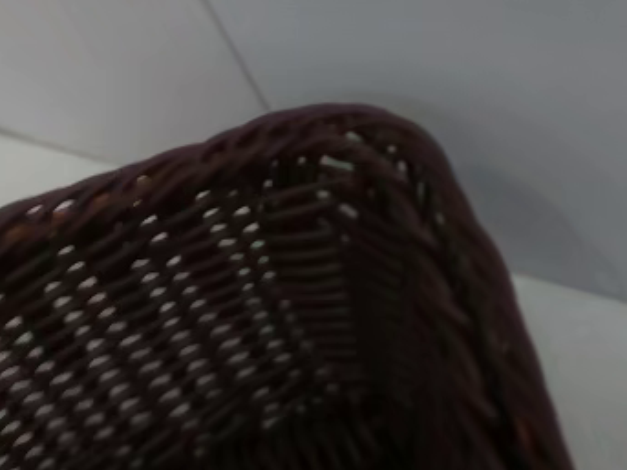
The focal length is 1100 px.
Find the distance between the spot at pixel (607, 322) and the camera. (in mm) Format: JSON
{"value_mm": 332}
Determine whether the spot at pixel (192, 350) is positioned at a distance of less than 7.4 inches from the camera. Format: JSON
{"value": false}
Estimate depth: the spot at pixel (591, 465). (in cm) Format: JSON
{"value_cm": 30.9}
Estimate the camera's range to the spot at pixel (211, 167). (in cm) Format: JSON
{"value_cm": 29.7}
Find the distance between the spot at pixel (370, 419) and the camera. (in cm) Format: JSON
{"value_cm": 33.5}
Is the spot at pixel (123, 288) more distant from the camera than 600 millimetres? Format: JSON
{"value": false}
